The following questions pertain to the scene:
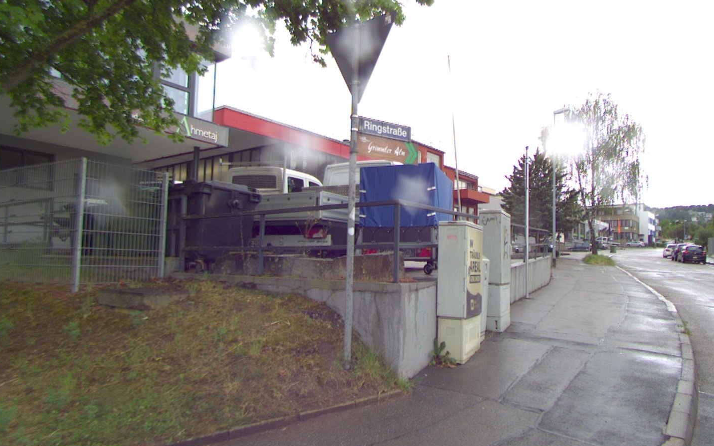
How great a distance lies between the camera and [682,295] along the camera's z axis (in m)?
13.7

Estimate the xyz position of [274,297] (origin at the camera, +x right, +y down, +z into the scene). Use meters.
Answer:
(-0.85, 0.74, 5.14)

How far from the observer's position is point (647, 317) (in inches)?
332

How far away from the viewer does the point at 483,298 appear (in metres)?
5.65

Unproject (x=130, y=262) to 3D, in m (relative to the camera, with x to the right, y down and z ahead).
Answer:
(-3.25, 0.55, 7.19)

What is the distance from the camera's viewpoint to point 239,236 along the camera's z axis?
7047 mm

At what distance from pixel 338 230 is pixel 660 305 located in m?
7.12

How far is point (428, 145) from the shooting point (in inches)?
1734

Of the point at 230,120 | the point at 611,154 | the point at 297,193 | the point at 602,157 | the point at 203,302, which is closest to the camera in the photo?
the point at 203,302

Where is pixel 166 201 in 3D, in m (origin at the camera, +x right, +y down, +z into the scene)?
(-2.55, -0.28, 6.74)

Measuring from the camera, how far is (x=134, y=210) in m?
7.66

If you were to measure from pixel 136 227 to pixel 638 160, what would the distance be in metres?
39.2

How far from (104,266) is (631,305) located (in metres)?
9.69

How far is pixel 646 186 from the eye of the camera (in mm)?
41058

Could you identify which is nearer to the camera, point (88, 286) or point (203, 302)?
point (203, 302)

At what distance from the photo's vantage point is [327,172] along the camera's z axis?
11.0 meters

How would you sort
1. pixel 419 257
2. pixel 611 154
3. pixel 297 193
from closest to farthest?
pixel 419 257 < pixel 297 193 < pixel 611 154

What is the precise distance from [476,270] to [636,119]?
39.5 m

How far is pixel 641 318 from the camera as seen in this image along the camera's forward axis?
8317 millimetres

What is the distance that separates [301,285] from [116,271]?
3767 millimetres

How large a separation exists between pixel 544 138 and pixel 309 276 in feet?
134

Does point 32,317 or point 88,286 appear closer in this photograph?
point 32,317

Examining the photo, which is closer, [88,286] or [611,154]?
[88,286]
